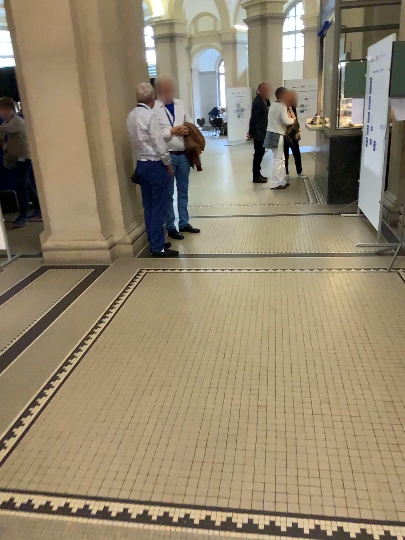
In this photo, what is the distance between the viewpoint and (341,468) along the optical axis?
186 centimetres

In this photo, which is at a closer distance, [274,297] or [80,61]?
[274,297]

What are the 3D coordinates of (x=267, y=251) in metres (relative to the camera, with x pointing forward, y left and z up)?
(4.59, -0.66, 0.18)

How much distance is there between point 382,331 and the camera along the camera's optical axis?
115 inches

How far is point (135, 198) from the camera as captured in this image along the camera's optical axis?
499 cm

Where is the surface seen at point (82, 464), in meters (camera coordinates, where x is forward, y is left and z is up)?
(1.97, 0.53, -0.86)

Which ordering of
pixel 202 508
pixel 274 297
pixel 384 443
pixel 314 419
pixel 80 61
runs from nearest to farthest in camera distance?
pixel 202 508
pixel 384 443
pixel 314 419
pixel 274 297
pixel 80 61

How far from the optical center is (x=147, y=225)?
4.57 meters

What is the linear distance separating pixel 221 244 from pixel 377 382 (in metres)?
2.69

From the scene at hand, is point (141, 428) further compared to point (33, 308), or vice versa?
point (33, 308)

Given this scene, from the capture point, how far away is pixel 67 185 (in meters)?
4.40

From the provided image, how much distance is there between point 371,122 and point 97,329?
337cm

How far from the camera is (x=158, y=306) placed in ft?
11.5

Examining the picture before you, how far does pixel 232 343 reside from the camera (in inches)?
113

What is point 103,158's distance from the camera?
4371mm

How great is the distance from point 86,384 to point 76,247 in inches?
90.4

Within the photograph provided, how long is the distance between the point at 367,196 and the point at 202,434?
364 centimetres

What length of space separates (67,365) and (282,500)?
156cm

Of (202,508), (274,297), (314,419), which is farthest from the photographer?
(274,297)

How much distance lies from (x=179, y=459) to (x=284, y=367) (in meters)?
0.90

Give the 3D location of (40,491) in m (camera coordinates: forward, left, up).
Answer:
(1.83, 0.67, -0.91)

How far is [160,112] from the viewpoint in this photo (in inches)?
172

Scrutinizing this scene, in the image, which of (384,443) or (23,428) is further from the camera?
(23,428)
